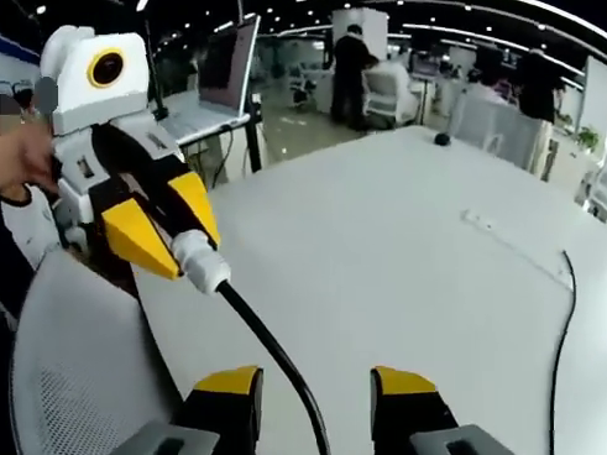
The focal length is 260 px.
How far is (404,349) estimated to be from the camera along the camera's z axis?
0.271m

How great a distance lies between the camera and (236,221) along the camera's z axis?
0.481m

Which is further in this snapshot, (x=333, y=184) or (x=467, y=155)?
(x=467, y=155)

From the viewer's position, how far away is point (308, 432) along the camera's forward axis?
0.657 feet

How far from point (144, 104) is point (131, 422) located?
29.6 centimetres

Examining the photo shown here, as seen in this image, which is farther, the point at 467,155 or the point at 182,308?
the point at 467,155

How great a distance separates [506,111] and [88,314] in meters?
1.421

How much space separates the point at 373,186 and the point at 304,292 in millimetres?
335

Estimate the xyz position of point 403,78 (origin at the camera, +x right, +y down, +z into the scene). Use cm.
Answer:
(102.4, -156.4, 226.7)

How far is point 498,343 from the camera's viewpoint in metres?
0.255

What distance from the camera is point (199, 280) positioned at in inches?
4.20

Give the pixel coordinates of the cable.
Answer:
(286, 364)

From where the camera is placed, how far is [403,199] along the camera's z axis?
536 millimetres

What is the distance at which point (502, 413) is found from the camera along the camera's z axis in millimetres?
177

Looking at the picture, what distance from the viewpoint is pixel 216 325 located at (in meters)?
0.304

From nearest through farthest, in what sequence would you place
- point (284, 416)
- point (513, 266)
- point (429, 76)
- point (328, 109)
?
point (284, 416) → point (513, 266) → point (429, 76) → point (328, 109)

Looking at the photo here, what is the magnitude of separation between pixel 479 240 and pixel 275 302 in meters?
0.393

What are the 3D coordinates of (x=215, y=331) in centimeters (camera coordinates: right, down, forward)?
(-11.1, 12.9, 29.7)
